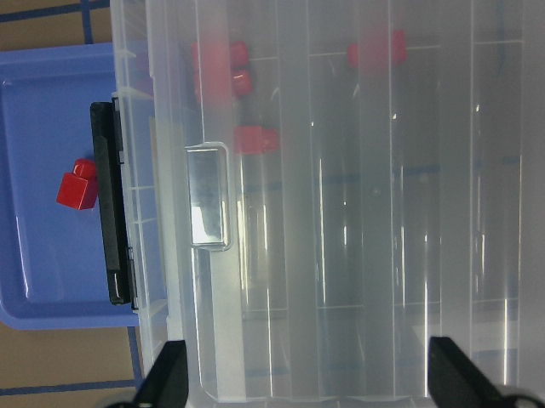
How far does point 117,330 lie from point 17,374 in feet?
0.501

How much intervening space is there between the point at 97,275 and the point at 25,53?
0.278m

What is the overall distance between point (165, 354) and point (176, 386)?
11 millimetres

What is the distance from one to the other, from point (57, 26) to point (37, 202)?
0.707ft

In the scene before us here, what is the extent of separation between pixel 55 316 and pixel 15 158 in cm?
20.3

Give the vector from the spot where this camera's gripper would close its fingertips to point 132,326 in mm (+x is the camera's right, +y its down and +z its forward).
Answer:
(-194, 98, 344)

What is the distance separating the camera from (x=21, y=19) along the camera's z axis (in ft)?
1.553

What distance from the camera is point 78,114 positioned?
48.1 cm

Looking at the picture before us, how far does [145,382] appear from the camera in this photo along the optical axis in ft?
0.383

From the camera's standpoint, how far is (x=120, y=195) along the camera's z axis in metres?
0.342

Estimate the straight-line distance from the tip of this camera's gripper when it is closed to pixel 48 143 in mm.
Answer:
458

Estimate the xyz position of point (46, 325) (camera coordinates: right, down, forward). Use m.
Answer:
(-0.281, 0.147, 0.485)

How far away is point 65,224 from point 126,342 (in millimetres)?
169

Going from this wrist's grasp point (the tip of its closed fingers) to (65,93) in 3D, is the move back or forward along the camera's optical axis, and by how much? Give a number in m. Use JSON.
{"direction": "forward", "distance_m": 0.319}

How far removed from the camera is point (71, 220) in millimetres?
494

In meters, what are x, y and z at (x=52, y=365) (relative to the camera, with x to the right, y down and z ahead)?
(-0.292, 0.210, 0.516)

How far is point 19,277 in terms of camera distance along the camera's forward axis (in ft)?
1.639

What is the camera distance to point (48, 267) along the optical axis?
50.1 centimetres

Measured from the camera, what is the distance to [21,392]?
52.2cm

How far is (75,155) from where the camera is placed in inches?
19.15

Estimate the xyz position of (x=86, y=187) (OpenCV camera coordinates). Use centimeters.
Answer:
(-21.8, -2.1, 45.7)

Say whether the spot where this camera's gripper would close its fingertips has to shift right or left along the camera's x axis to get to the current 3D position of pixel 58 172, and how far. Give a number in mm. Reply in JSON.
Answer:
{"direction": "left", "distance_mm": 281}
